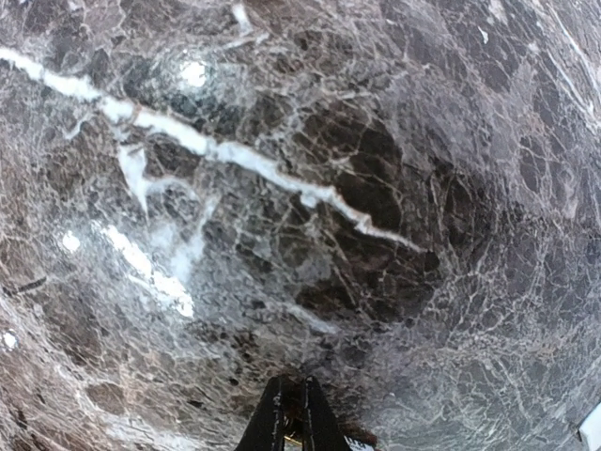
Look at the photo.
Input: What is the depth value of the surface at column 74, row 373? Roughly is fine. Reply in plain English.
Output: The distance from the camera to the surface at column 74, row 373 is 9 cm.
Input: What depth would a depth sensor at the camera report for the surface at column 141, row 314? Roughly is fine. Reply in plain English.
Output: The surface at column 141, row 314 sits 9 cm from the camera.
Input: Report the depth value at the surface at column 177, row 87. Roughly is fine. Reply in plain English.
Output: In camera coordinates, the surface at column 177, row 87 has a depth of 8 cm.
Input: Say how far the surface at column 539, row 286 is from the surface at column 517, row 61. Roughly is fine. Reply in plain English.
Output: The estimated distance from the surface at column 517, row 61 to the surface at column 539, row 286 is 8 cm.
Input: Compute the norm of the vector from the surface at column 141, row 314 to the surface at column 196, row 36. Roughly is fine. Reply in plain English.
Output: A straight line from the surface at column 141, row 314 to the surface at column 196, row 36 would be 9 cm long.
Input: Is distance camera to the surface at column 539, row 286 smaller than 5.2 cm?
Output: no
